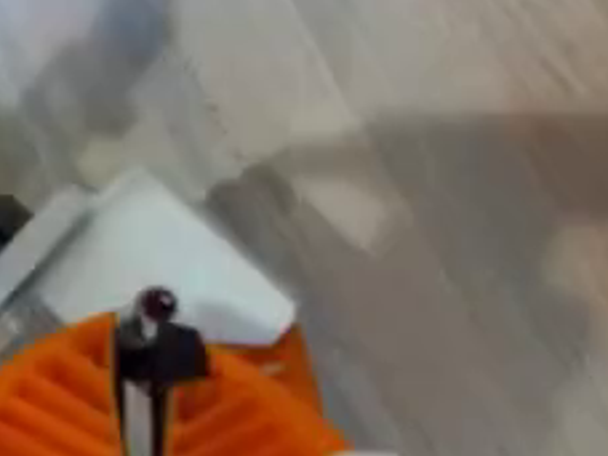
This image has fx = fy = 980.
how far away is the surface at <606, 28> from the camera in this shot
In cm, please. About 37.7 cm.
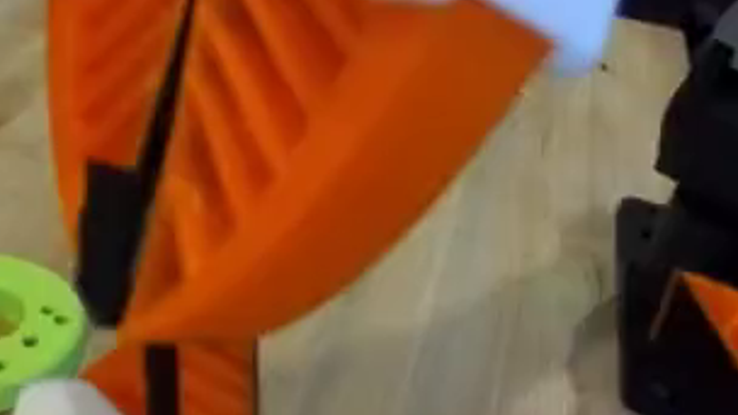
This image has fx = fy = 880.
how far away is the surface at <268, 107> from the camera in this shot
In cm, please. About 12.0 cm.
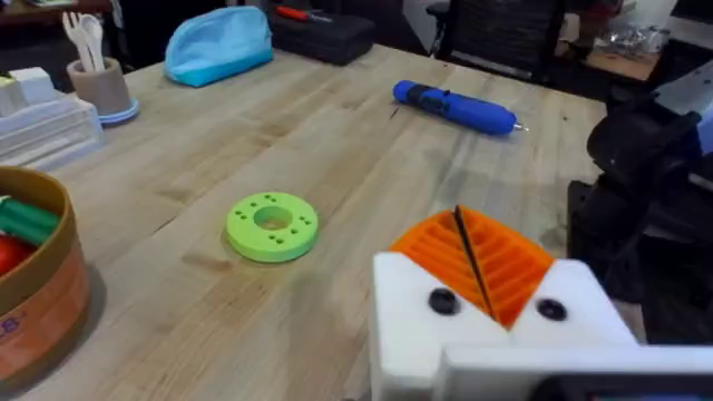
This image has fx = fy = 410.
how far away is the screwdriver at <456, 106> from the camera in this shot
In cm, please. About 64.9 cm.
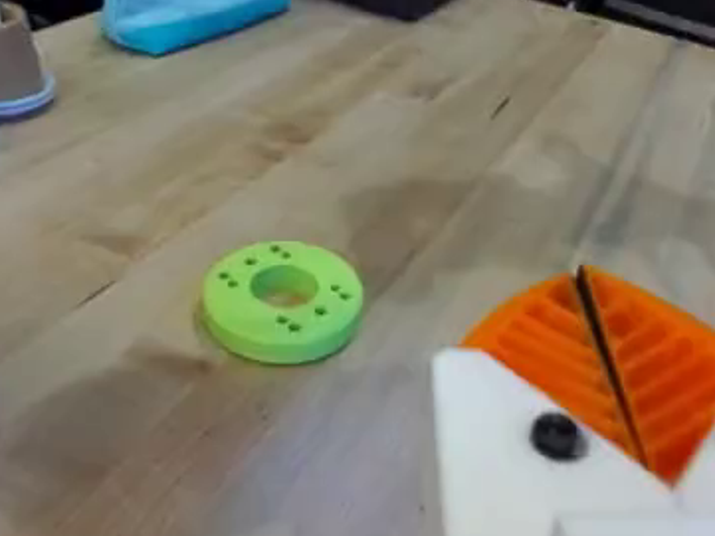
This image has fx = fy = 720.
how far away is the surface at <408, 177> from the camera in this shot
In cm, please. About 55.0 cm.
